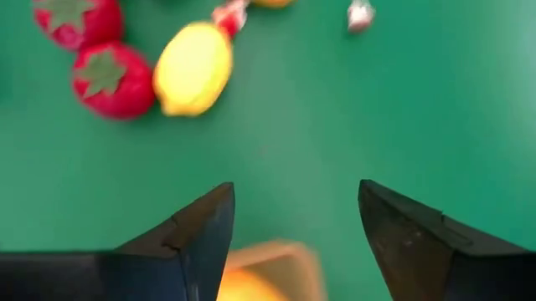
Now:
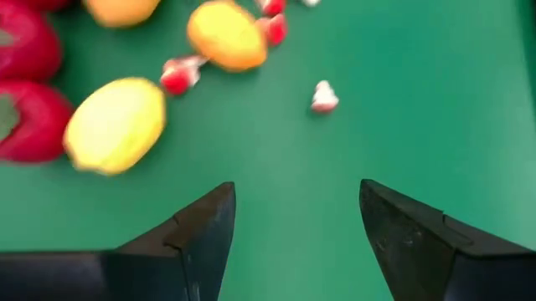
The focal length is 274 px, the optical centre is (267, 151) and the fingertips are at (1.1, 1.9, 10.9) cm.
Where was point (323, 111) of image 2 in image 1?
[358, 30]
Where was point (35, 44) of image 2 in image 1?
[108, 6]
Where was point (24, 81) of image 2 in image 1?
[109, 42]
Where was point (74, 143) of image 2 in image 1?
[167, 86]
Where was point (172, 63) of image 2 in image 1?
[221, 9]
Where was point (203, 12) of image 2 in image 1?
out of view
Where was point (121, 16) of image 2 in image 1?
out of view
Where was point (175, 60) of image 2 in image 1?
[222, 6]
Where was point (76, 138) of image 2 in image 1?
[168, 81]
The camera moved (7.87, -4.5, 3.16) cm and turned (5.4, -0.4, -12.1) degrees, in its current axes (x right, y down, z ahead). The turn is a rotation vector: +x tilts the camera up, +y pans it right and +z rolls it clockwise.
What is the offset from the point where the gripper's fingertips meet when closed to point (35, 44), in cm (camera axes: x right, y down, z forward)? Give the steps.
Match in image 1: (108, 6)
Lens distortion: small
Corrected for the turn = (108, 6) rotated by (-5.4, 0.4, 12.1) degrees = (148, 10)
Parallax in x = 148 - 35 = 113 px
Pixels from centre = 148 - 267 = -119 px
Depth = (focal length · move right - pixels from centre · move ahead) / parallax = (274 · 7.87 - (-119) · 3.16) / 113 = (2156.38 - (-376.04)) / 113 = 2532.42 / 113 = 22.4 cm
Right of the camera ≈ -19.2 cm
Down from the camera ≈ -8.9 cm
From the fingertips = (right, down, depth) - fingertips = (-19.2, -8.9, 22.4) - (1.1, 1.9, 10.9) = (-20.3, -10.8, 11.5) cm
Is that point where the fingertips would close? no
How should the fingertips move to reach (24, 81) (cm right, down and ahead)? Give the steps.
Match in image 1: (109, 42)
Lens distortion: small
Corrected for the turn = (109, 42) rotated by (-5.4, 0.4, 12.1) degrees = (140, 42)
Parallax in x = 140 - 24 = 116 px
Pixels from centre = 140 - 267 = -127 px
Depth = (focal length · move right - pixels from centre · move ahead) / parallax = (274 · 7.87 - (-127) · 3.16) / 116 = (2156.38 - (-401.32)) / 116 = 2557.7 / 116 = 22.0 cm
Right of the camera ≈ -19.8 cm
Down from the camera ≈ -5.7 cm
From the fingertips = (right, down, depth) - fingertips = (-19.8, -5.7, 22.0) - (1.1, 1.9, 10.9) = (-20.9, -7.6, 11.1) cm
Is that point where the fingertips would close? no
